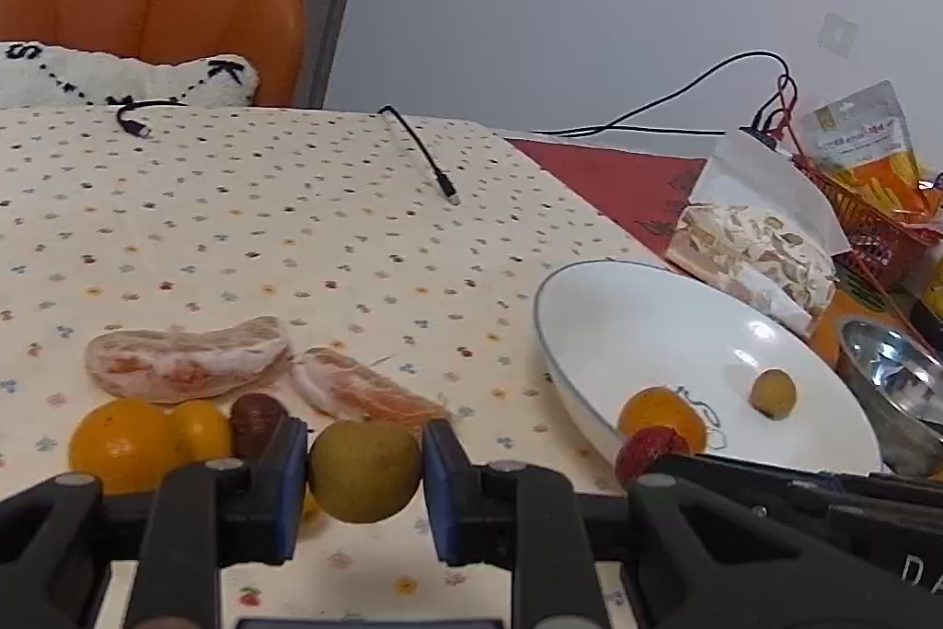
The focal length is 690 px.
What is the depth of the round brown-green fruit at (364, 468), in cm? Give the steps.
True span ≈ 2.2 cm
Endpoints: (364, 422), (364, 523)
Span in the image = 523 - 422 = 101 px
Depth = focal length × true span / span in the image = 690 × 2.2 / 101 = 15.0 cm
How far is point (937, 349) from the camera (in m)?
0.534
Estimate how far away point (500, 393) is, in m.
0.317
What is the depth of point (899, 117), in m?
0.638
